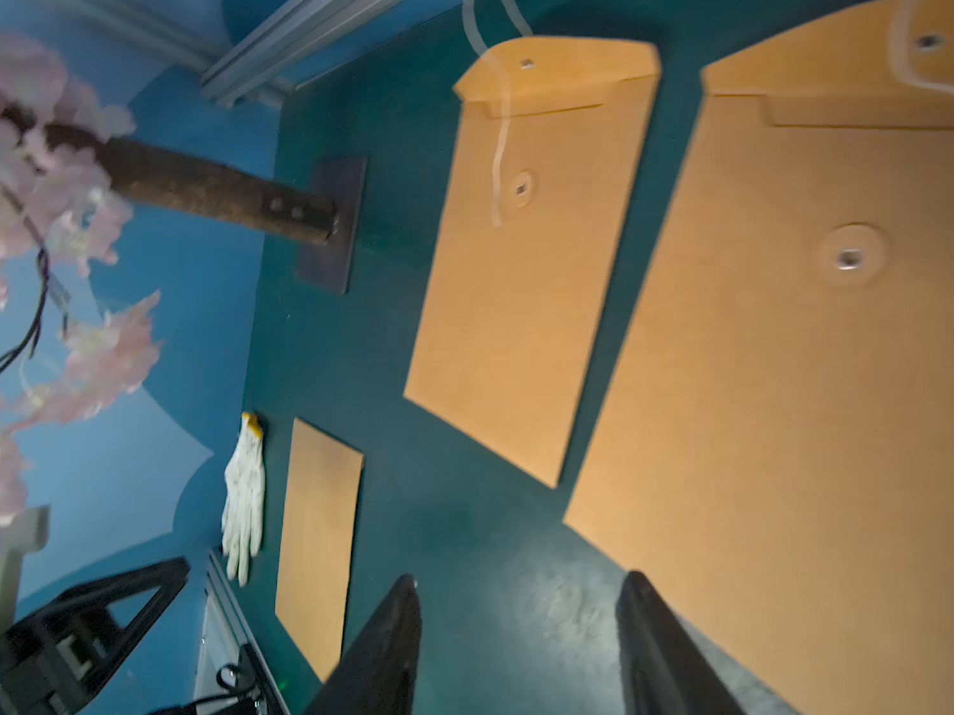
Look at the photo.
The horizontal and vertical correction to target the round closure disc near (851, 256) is 14.0 cm right and 4.3 cm up.
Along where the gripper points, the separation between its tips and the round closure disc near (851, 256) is 11.6 cm.
